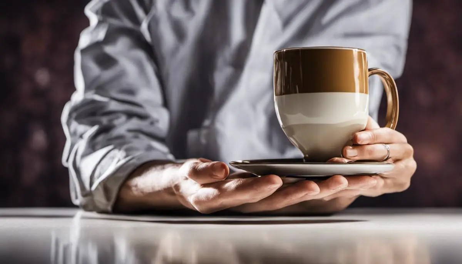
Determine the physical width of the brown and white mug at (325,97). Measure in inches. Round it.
4 inches.
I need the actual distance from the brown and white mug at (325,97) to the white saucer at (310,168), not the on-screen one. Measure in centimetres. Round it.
11 centimetres.
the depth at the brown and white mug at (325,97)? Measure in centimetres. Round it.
74 centimetres.
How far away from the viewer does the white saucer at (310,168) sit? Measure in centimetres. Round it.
65 centimetres.
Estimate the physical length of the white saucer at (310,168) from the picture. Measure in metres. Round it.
0.14 metres.
